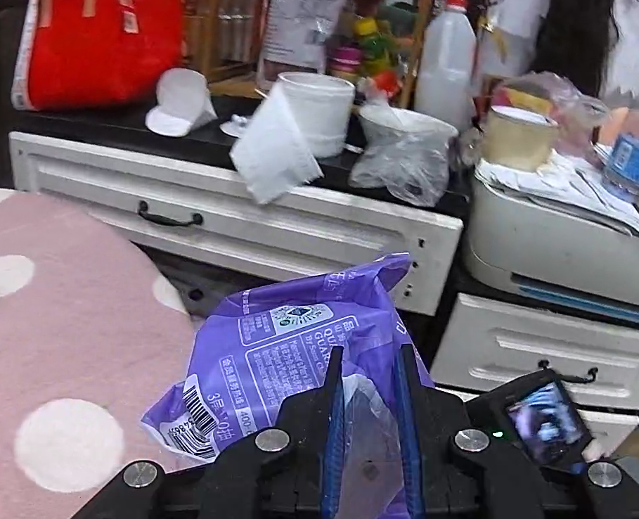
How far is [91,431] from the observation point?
215mm

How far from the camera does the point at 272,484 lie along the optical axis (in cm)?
7.1

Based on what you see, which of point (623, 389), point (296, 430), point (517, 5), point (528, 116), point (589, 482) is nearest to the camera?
point (589, 482)

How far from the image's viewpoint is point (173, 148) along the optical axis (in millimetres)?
566

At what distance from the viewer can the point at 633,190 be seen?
0.47 metres

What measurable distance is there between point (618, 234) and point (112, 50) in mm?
741

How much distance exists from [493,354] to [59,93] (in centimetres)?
81.3

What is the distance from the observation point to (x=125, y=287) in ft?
1.09

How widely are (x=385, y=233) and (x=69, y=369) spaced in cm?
39.6

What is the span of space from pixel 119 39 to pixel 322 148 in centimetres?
36.7

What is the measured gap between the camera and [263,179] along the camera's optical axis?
0.53 m

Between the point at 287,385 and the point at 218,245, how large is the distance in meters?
0.51

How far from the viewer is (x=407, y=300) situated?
574 mm

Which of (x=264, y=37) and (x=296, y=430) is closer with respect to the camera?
(x=296, y=430)

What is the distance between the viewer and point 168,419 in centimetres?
12.3

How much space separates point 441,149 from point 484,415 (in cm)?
32.9

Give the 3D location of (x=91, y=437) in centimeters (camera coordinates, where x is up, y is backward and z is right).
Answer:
(-10.3, -21.2, -13.6)

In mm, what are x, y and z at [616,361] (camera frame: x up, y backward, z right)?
(-168, -559, 469)

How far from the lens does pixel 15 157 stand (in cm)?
63.4

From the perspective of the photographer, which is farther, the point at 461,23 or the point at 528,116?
the point at 461,23

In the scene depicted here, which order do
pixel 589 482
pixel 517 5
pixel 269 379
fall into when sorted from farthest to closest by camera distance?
pixel 517 5 > pixel 269 379 > pixel 589 482

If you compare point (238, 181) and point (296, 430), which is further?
point (238, 181)

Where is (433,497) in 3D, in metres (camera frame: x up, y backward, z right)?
(-0.041, -0.064, 0.018)
